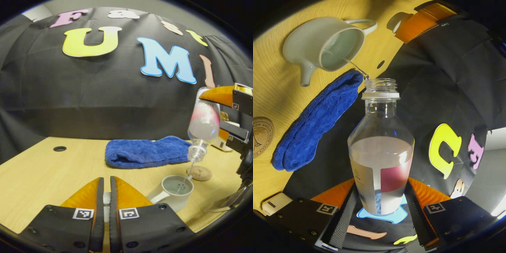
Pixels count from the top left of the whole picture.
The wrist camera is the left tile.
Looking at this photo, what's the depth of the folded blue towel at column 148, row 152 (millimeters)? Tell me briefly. Roughly 375mm.
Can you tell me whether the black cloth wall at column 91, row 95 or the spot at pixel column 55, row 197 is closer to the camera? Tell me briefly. Closer: the spot at pixel column 55, row 197
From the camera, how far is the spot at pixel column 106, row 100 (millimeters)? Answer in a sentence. I'd estimate 520mm.
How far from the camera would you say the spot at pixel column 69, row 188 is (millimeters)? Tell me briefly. 192mm from the camera.
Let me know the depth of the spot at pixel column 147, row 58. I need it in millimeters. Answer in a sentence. It's roughly 498mm from the lens.
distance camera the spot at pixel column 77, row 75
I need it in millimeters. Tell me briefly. 462mm or so.
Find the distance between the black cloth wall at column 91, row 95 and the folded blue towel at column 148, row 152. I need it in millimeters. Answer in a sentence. That's roughly 382mm.
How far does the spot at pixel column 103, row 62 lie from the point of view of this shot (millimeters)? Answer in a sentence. The camera is 470mm from the spot at pixel column 103, row 62.
